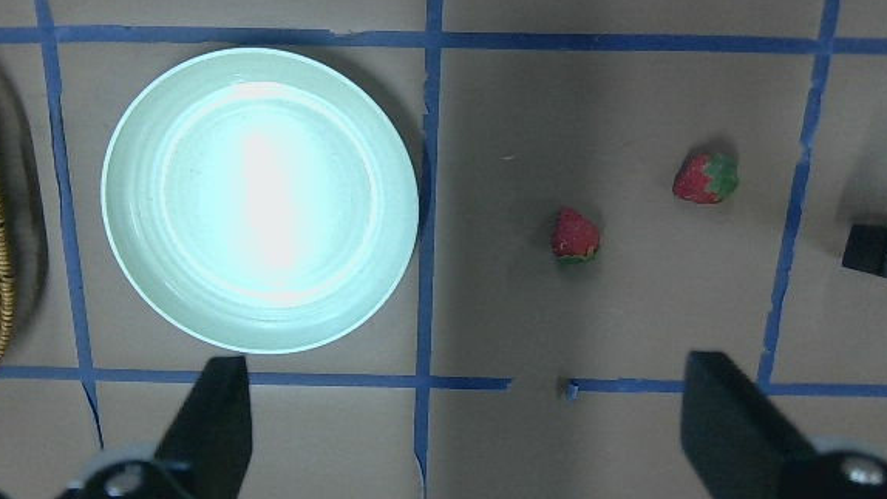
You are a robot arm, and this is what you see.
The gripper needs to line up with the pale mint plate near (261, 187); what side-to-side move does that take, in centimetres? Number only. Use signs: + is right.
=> -11.5
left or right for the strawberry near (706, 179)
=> right
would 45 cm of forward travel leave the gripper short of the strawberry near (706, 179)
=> no
